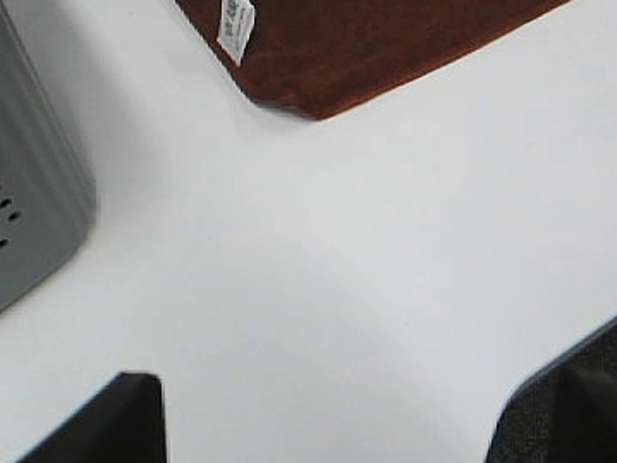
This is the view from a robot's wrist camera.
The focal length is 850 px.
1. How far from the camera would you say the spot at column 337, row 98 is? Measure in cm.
43.7 cm.
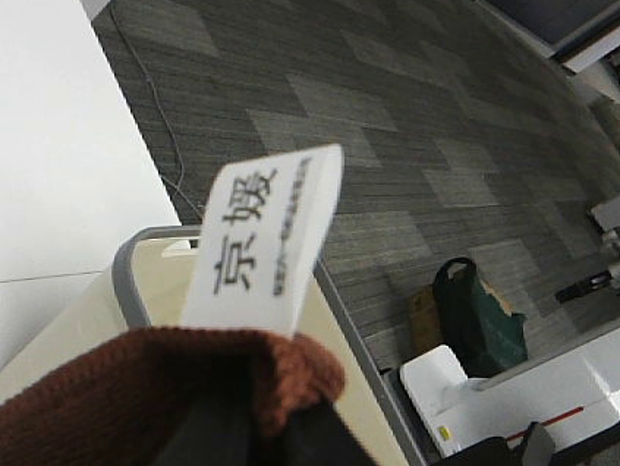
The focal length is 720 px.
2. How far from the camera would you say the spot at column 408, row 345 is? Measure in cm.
280.3 cm.
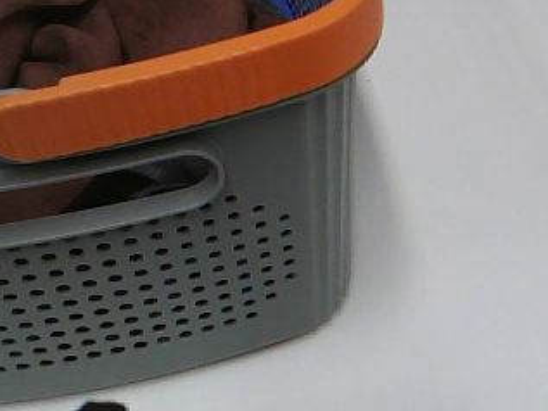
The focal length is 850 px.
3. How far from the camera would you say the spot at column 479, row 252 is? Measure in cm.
46.2 cm.
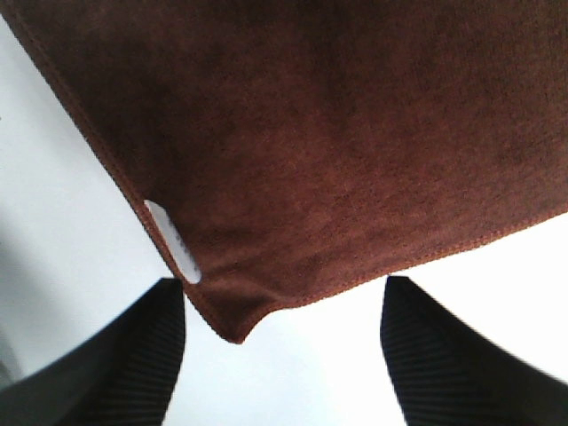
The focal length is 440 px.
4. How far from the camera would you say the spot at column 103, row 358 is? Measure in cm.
7.8 cm.
